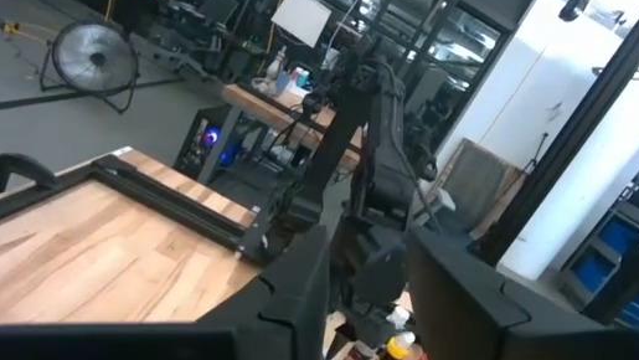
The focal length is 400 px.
From this vantage point, how far off is the surface at [65, 282]?
0.5m

How far off is the surface at [16, 52] from whoever took this picture?
3.2m

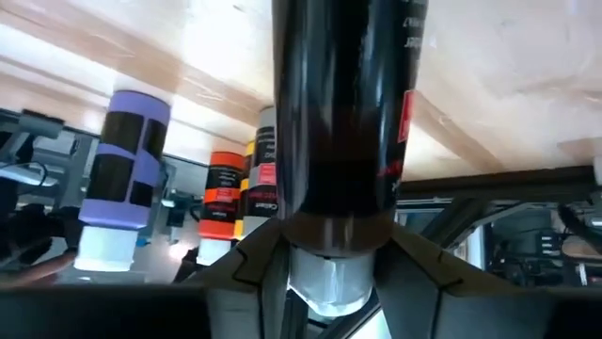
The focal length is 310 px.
From this vantage point, how far off is the surface at [109, 19]?
0.1m

How far off is the surface at [247, 105] from whoever took this picture?
0.2m

